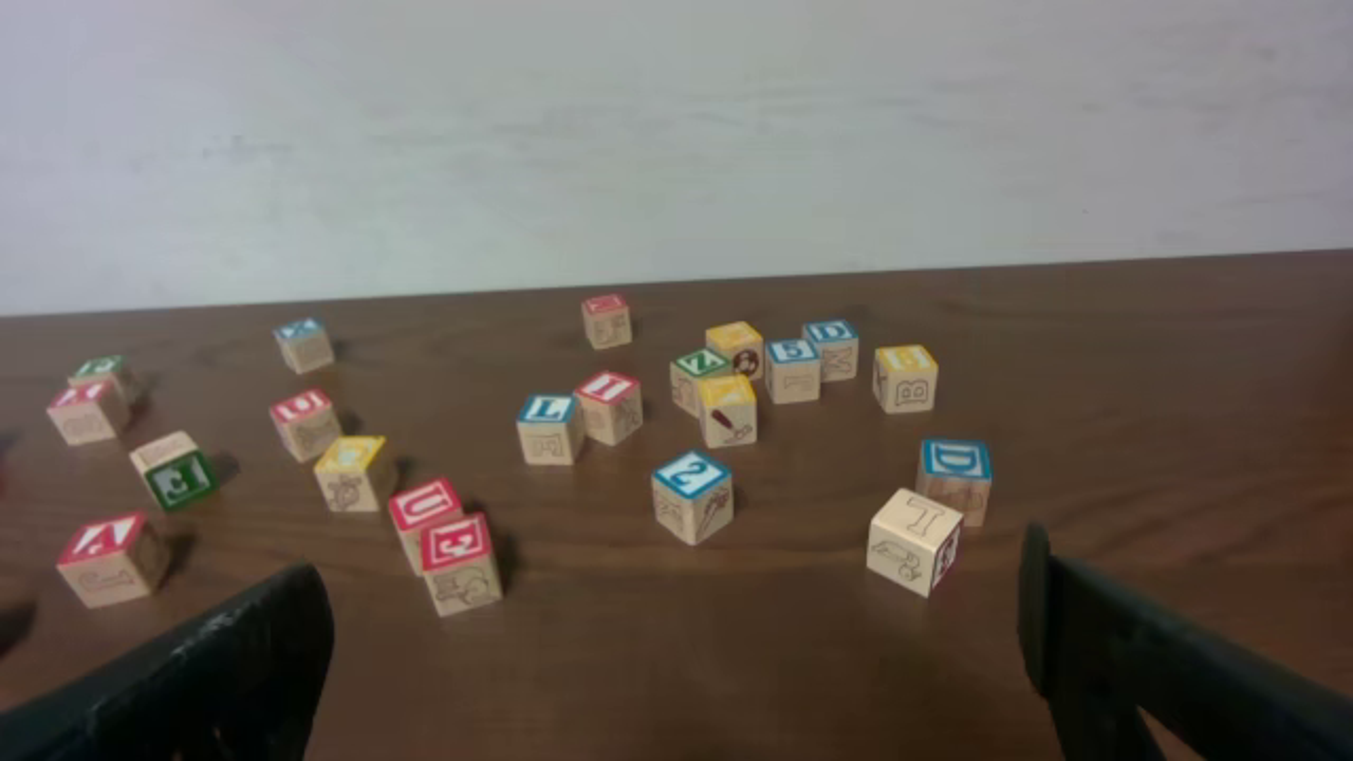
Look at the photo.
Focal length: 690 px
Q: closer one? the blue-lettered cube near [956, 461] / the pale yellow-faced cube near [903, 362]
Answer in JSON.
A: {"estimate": "blue-lettered cube"}
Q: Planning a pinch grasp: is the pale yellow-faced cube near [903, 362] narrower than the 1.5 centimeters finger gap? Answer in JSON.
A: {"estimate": false}
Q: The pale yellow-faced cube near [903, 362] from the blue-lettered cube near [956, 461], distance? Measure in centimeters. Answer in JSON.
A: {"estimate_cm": 10.4}
